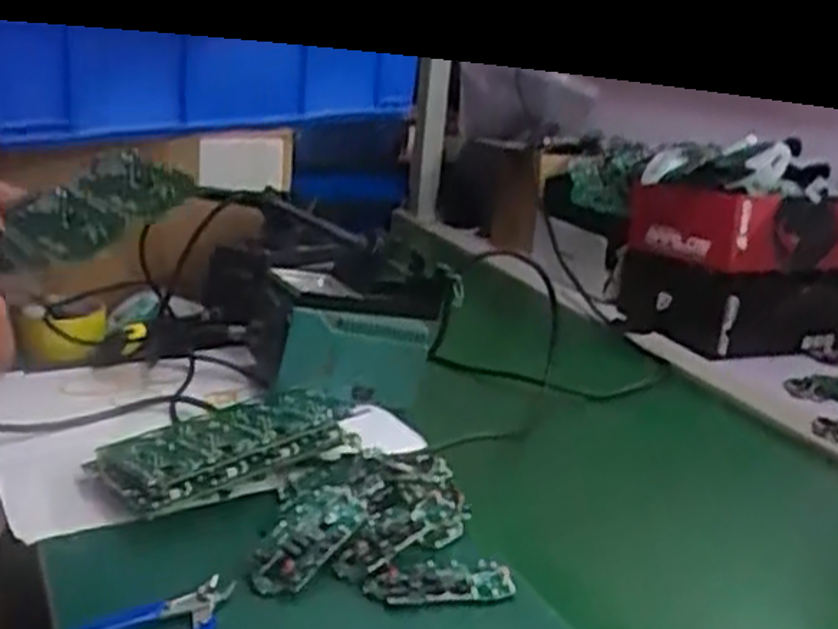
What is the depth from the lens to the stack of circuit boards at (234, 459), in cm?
76.8
